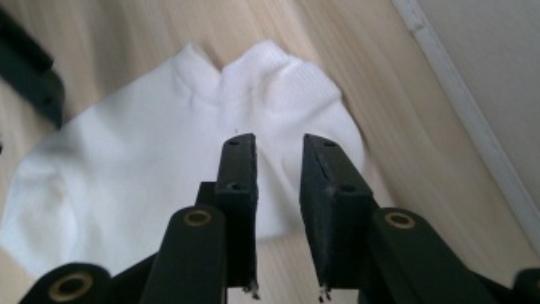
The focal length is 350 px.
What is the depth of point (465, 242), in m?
0.130
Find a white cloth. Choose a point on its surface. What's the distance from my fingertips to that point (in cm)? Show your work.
Where the fingertips would meet: at (271, 157), depth ≈ 11.2 cm
White cloth: at (113, 172), depth ≈ 15.7 cm
Forward = object depth − fingertip depth = 15.7 − 11.2 = 4.5 cm
Right of the fingertips ≈ -6.7 cm
Down from the fingertips ≈ 1.0 cm
Straight-line distance = √(forward² + right² + down²) = √(4.5² + (-6.7)² + 1.0²) = 8.1 cm
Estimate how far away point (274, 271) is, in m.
0.138
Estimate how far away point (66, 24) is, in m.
0.177
